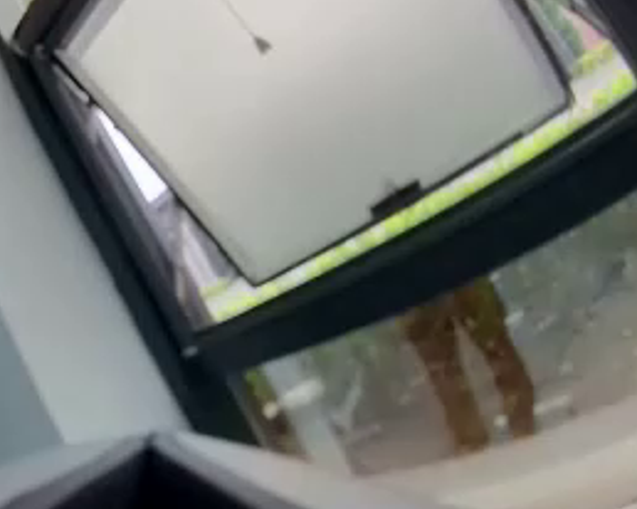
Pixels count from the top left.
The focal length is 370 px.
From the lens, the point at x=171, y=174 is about 843 mm away.
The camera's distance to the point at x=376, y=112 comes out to 781 mm.
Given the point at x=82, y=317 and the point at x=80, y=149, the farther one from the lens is the point at x=80, y=149.
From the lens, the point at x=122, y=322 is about 620 mm away.
